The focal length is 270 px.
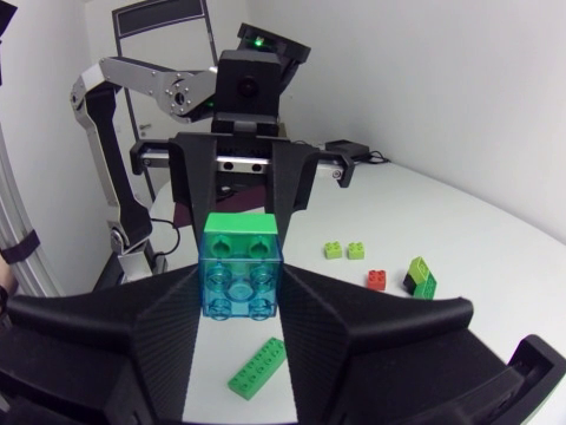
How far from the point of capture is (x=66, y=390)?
0.93 inches

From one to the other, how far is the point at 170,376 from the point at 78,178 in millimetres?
2208

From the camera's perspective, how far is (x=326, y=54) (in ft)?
4.135

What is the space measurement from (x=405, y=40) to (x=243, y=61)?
0.891 meters

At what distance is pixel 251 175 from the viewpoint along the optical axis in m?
0.191

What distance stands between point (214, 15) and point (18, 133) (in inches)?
90.16

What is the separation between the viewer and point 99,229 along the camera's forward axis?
1.885 metres

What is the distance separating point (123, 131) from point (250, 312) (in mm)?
2910

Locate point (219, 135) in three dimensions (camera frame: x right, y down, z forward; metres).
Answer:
(-0.042, -0.053, 0.174)

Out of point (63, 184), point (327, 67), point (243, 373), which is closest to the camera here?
point (243, 373)

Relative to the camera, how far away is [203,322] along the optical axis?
40.6 cm

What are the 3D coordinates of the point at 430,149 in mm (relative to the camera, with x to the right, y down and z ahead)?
(529, -211, 826)

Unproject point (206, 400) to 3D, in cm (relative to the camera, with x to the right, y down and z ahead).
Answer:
(-8.6, 24.2, 27.1)

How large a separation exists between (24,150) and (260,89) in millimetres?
1672

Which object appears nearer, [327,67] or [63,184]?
[327,67]

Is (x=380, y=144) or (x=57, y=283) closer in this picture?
(x=57, y=283)

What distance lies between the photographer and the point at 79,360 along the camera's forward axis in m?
0.030

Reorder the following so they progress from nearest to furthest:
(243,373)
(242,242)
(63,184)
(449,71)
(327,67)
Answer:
(242,242) < (243,373) < (449,71) < (327,67) < (63,184)

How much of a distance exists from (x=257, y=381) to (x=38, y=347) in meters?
0.312

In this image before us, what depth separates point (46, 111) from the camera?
1.194 metres

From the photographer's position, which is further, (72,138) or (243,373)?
(72,138)

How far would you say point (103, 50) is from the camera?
6.312 feet

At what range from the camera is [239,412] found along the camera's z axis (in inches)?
10.08
